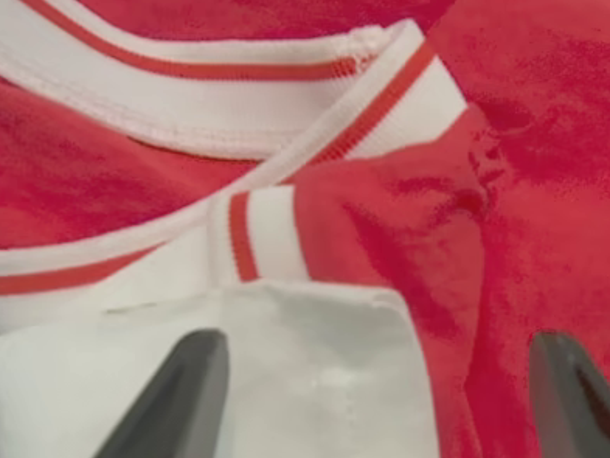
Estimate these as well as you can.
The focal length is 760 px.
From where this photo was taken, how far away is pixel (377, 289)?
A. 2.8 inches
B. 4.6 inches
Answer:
B
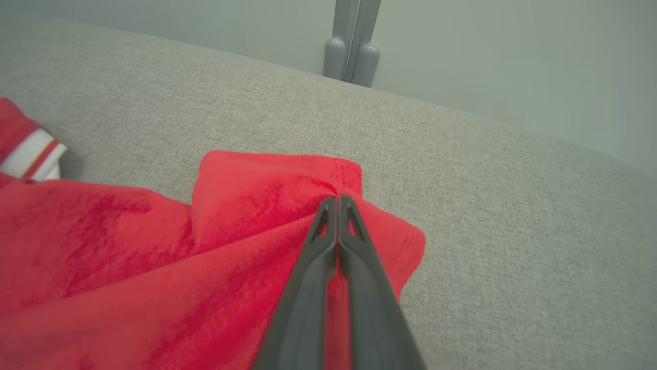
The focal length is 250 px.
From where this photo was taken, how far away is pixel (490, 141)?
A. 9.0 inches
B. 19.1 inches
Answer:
A
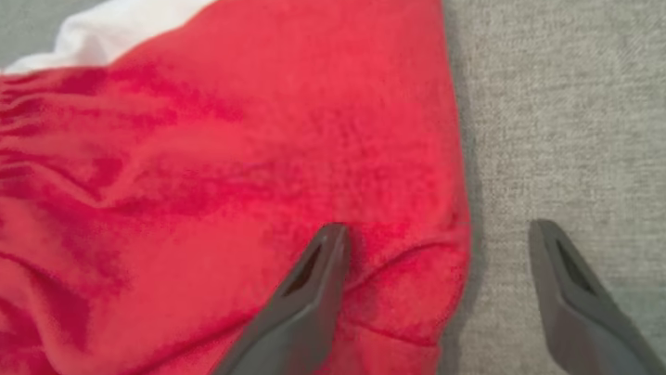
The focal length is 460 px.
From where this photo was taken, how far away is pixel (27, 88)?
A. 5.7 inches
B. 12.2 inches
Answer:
A
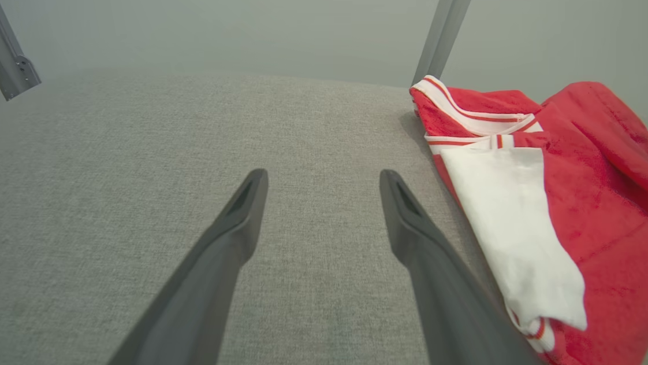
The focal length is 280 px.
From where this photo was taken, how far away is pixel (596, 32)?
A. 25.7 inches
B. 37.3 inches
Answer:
A
